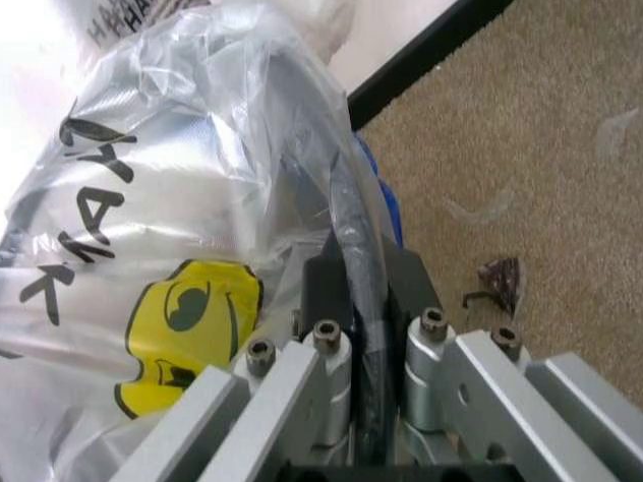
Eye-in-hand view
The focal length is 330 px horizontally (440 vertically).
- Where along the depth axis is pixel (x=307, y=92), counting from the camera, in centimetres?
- 10.8 centimetres.
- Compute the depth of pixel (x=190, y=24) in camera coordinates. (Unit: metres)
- 0.125 metres.
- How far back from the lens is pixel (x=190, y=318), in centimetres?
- 13.8 centimetres.
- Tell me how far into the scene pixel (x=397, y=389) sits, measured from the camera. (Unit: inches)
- 3.8 inches.
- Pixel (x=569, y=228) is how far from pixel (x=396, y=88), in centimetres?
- 25.0 centimetres.
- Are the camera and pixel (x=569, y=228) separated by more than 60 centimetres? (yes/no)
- No.
